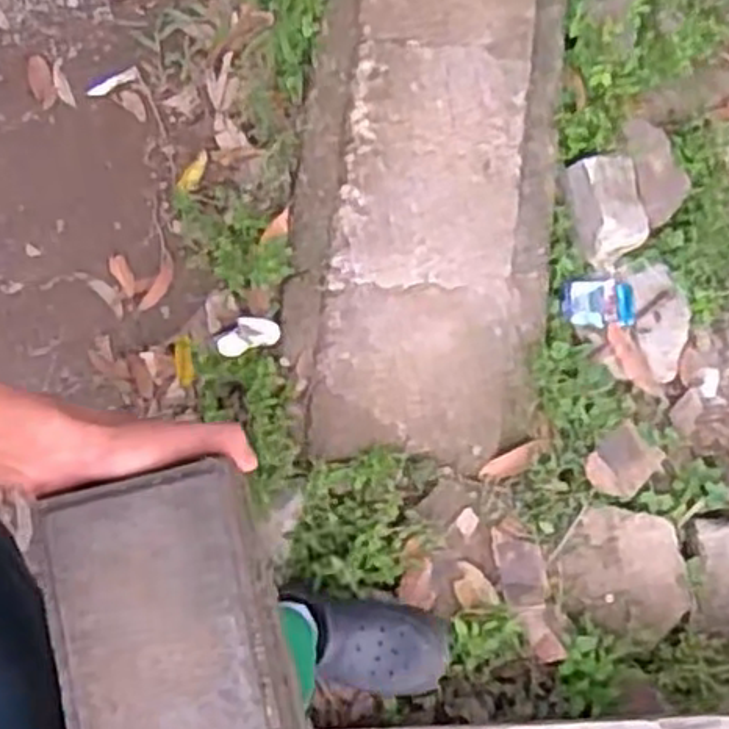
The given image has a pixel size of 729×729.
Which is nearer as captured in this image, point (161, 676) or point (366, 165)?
point (161, 676)

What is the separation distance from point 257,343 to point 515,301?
40.1 cm

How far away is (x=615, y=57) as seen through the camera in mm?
1474

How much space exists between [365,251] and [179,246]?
0.301 m

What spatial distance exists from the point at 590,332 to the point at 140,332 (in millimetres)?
703

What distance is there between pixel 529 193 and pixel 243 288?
0.481 m

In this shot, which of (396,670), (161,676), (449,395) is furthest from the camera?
(449,395)

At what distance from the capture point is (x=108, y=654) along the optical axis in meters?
0.487

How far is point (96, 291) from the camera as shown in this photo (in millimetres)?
1485

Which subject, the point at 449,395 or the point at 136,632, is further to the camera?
the point at 449,395

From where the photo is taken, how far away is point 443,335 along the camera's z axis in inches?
56.62

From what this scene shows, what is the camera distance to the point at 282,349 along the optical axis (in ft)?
4.727

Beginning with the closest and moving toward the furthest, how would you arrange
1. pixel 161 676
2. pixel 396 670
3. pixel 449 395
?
1. pixel 161 676
2. pixel 396 670
3. pixel 449 395

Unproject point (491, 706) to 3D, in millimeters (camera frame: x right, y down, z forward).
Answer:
(174, 470, 1367)

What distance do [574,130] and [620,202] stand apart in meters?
0.139

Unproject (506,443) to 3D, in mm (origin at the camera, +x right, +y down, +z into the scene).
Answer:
(209, 116, 1448)

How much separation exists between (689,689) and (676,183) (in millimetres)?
776

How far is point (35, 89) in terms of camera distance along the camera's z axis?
153.8cm

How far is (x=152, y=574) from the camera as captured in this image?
1.611 ft

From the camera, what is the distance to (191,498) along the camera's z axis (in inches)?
19.62

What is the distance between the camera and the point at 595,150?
1531 mm

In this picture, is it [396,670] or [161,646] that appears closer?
[161,646]

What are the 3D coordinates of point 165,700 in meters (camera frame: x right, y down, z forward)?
(-0.101, 0.168, 0.486)
